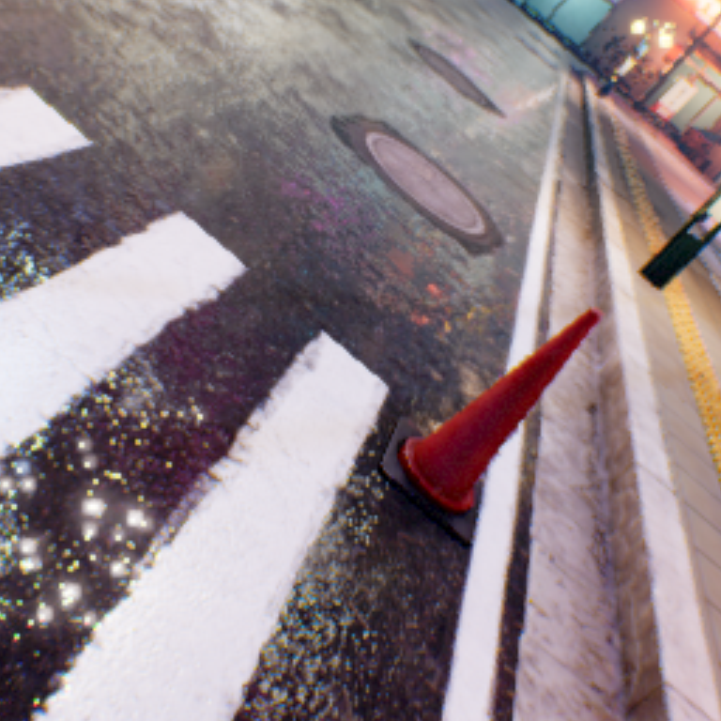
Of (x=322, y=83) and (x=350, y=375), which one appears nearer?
(x=350, y=375)

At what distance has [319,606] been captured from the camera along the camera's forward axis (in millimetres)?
2440

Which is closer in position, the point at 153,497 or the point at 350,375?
the point at 153,497

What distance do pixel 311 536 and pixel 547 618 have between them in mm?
956

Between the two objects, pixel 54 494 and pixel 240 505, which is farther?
pixel 240 505

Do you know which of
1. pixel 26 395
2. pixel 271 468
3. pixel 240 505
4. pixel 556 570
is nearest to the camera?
pixel 26 395

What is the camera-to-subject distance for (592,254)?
25.3ft

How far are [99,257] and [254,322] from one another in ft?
2.00

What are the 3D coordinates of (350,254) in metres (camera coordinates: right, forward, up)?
(-0.05, 4.28, 0.53)

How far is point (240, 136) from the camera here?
4.47 metres

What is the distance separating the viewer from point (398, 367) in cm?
374

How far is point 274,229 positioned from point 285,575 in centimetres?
188

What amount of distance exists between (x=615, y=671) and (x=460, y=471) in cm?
80

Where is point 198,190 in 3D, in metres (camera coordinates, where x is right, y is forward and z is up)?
(-0.68, 3.71, 0.73)

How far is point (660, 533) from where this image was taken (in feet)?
12.1

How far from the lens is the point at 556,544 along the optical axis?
3.50 metres

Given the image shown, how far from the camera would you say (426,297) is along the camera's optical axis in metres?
4.53

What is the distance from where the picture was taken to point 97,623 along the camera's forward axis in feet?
6.45

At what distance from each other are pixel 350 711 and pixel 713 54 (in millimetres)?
38288

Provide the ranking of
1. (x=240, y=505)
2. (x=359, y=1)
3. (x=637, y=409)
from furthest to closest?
(x=359, y=1) > (x=637, y=409) > (x=240, y=505)

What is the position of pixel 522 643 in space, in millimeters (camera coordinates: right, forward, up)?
(493, 2906, -831)

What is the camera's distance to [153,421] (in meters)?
2.51

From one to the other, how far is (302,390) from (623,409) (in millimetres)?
2154
